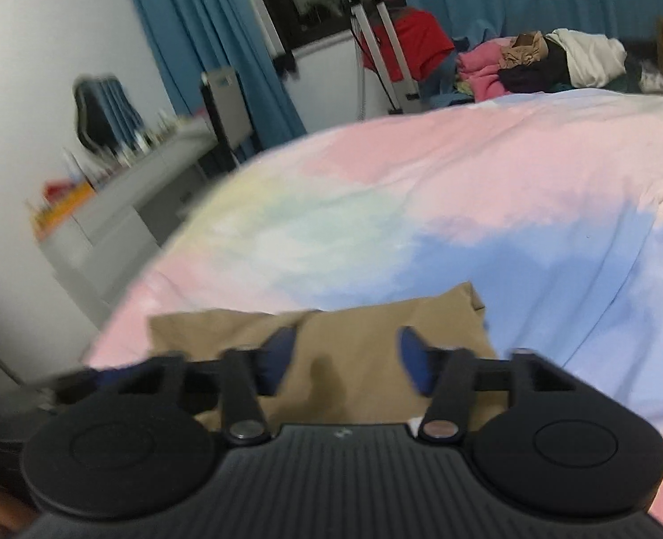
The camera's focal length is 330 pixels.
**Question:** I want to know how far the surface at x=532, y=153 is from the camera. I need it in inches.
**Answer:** 12.4 inches.

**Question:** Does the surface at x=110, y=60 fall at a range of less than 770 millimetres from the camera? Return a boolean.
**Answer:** False

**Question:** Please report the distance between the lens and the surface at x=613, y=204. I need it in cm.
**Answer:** 22.5 centimetres.

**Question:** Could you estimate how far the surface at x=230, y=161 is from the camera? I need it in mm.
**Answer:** 1267 millimetres.

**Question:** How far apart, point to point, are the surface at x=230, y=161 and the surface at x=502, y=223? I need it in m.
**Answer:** 1.212 metres.

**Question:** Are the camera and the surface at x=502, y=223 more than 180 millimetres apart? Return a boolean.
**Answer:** True

